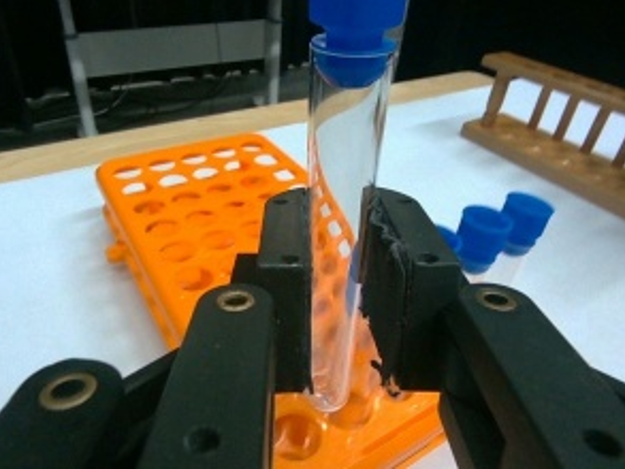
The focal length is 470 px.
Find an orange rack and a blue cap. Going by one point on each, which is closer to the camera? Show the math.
Orange rack: pixel (186, 195), depth: about 28.4 cm
Blue cap: pixel (527, 209), depth: about 16.0 cm
Comparison: 16.0 < 28.4
Answer: blue cap
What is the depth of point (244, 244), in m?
0.25
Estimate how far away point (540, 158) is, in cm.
43.2
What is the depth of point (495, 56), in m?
0.45
